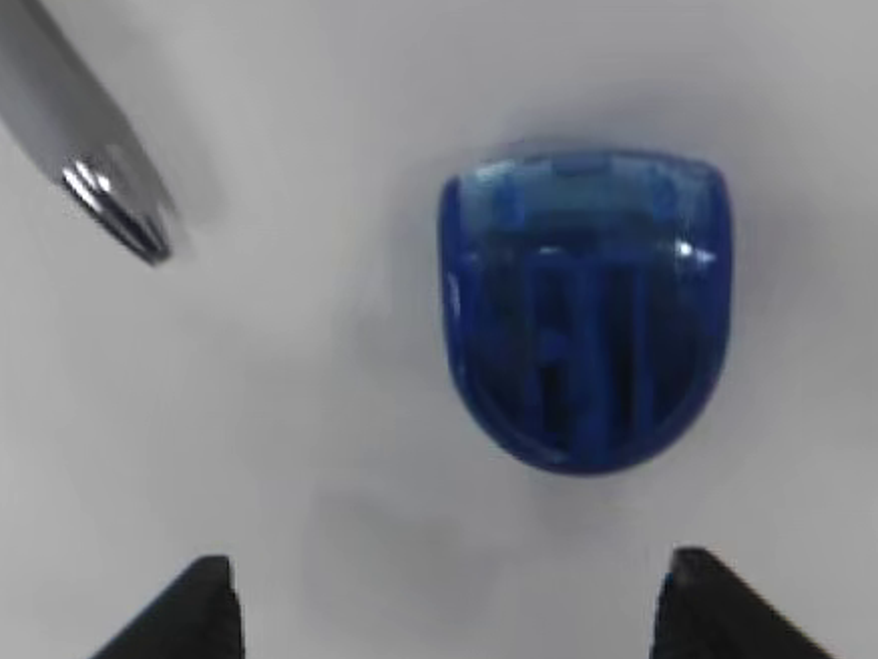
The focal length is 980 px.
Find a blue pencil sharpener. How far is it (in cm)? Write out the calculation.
Position in the image: (587, 310)
Endpoints: (585, 149), (585, 475)
Apparent span = 475 - 149 = 326 px
Physical span ≈ 4.3 cm
Distance from the camera = focal length · physical span / apparent span = 980 · 4.3 / 326 = 12.9 cm
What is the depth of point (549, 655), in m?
0.17
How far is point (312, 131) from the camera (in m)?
0.13
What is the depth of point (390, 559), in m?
0.16
